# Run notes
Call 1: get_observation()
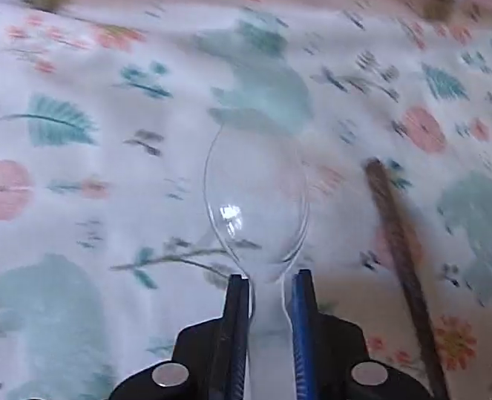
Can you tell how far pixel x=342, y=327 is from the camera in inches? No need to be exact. 4 in.
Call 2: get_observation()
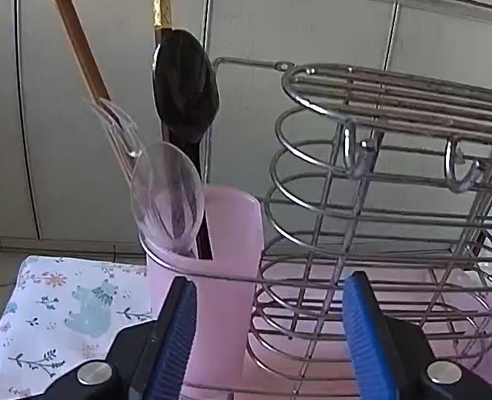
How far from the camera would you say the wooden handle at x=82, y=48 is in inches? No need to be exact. 6 in from the camera.
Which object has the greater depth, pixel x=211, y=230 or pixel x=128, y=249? That's pixel x=128, y=249.
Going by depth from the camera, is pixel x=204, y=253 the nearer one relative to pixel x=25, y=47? yes
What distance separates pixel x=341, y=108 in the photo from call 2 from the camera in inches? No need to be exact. Maybe 6 in.
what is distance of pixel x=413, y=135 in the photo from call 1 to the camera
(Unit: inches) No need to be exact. The camera is 7 in from pixel x=413, y=135 in the photo from call 1.
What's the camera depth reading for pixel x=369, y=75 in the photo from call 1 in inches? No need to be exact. About 7 in.
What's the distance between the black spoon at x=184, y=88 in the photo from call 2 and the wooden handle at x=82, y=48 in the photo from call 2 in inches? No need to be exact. approx 2 in
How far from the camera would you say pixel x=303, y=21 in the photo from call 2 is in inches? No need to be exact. I'd estimate 34 in.
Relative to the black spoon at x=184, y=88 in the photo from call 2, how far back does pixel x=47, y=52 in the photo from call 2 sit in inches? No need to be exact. Roughly 24 in.
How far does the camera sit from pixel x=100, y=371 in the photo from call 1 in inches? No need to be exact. Roughly 5 in.
